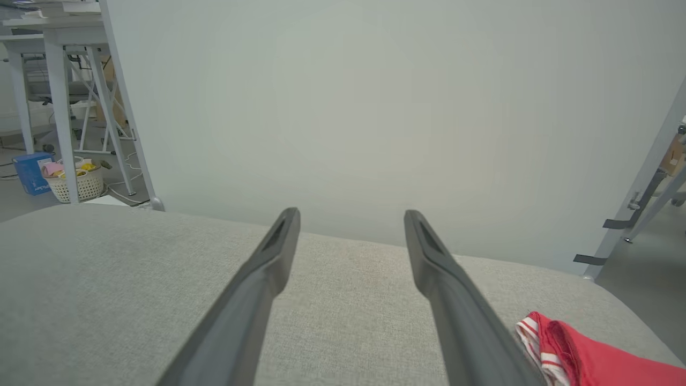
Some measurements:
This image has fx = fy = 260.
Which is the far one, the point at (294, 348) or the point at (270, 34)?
the point at (270, 34)
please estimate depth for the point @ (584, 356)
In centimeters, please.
22.1 cm
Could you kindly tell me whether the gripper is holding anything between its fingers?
No, it's empty.
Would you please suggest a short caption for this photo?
Robot gripper over a grey surface
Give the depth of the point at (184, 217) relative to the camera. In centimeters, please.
50.3 cm
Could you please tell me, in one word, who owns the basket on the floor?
Unknown
